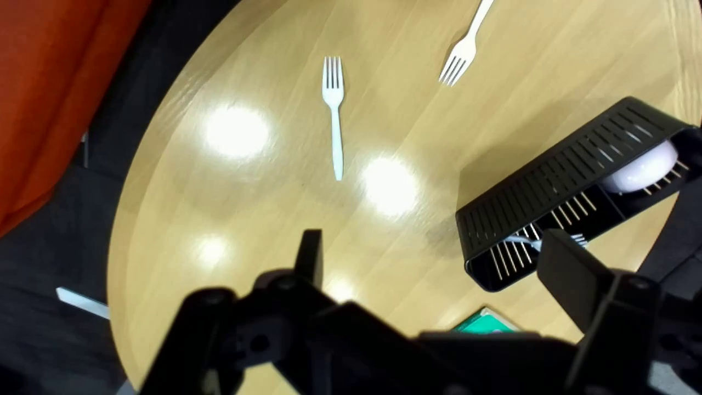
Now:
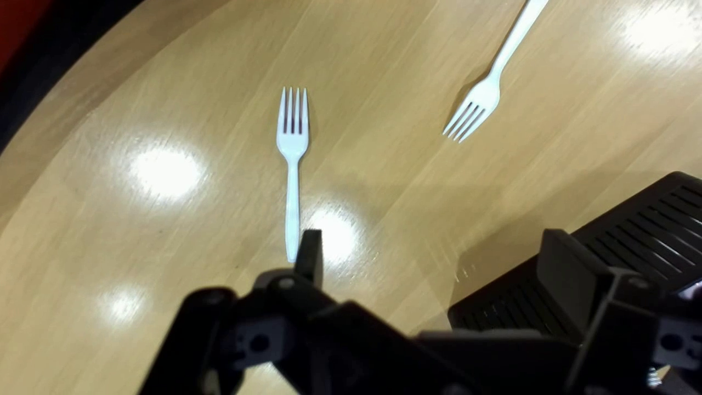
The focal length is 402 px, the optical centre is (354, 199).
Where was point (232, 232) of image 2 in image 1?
[297, 161]
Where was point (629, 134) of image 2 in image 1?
[585, 69]
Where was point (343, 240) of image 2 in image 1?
[374, 163]
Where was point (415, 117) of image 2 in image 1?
[418, 70]
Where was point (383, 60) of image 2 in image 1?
[391, 31]
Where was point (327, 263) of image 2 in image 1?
[363, 180]
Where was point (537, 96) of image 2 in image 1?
[508, 46]
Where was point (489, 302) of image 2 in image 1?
[483, 203]
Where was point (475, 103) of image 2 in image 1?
[458, 57]
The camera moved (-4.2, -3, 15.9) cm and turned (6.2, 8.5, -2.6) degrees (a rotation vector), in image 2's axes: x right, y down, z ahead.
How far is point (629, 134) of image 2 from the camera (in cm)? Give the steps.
In image 1: (585, 69)
Lens distortion: small
Without the rotation = (585, 69) rotated by (-6.2, -8.5, 2.6) degrees = (511, 131)
Disparity in x = 511 - 629 = -118 px
Pixels from centre = 511 - 354 = 157 px
Depth = (focal length · move right - pixels from centre · move ahead) / disparity = (402 · (-4.2) - 157 · 15.9) / (-118) = (-1688.4 - 2496.3) / (-118) = -4184.7 / (-118) = 35.5 cm
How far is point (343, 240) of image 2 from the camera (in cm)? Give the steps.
In image 1: (374, 163)
Lens distortion: small
Without the rotation = (374, 163) rotated by (-6.2, -8.5, 2.6) degrees = (315, 206)
Disparity in y = 206 - 240 = -34 px
Pixels from centre = 206 - 199 = 7 px
Depth = (focal length · move down - pixels from centre · move ahead) / disparity = (402 · (-3) - 7 · 15.9) / (-34) = (-1206 - 111.3) / (-34) = -1317.3 / (-34) = 38.7 cm
